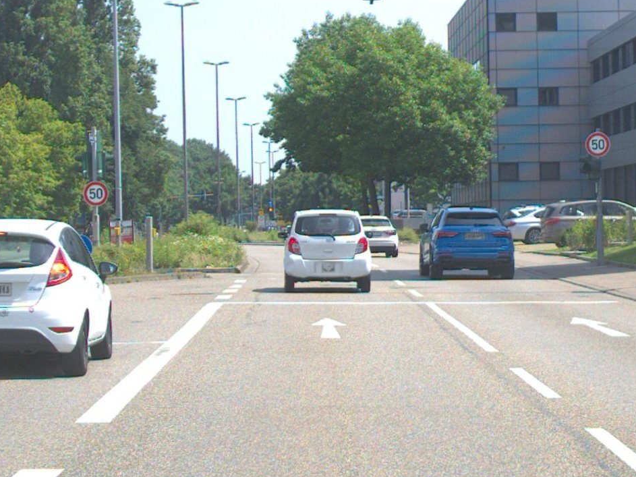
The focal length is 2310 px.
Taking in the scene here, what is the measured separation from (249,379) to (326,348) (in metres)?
4.89

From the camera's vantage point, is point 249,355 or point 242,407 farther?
point 249,355

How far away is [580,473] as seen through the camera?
43.0ft

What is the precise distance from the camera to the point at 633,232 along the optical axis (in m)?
67.5

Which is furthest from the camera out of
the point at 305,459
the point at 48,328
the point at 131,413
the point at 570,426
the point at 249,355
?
the point at 249,355

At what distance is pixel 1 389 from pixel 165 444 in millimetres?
4798

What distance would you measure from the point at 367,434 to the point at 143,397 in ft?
11.6

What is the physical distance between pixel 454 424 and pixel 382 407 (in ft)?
4.32

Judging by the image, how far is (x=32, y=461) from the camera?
1392 cm

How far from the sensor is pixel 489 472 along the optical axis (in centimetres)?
1330

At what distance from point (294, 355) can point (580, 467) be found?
34.9 feet

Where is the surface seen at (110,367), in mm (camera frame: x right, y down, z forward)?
(-1989, 1230, 22272)

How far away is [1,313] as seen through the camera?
20894 millimetres

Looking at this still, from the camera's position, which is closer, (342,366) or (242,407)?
(242,407)

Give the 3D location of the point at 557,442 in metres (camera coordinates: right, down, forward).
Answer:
(1.54, 1.31, 14.83)

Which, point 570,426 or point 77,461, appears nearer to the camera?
point 77,461

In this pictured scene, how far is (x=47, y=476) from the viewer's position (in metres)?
13.1

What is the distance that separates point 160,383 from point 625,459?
22.7 feet

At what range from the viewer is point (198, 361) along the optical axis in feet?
75.3

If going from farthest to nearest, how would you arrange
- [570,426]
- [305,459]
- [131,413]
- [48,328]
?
[48,328] → [131,413] → [570,426] → [305,459]

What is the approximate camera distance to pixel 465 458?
14.0 meters

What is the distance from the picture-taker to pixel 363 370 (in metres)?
21.6

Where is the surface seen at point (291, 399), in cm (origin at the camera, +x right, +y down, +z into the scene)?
(-21, 127, 1827)
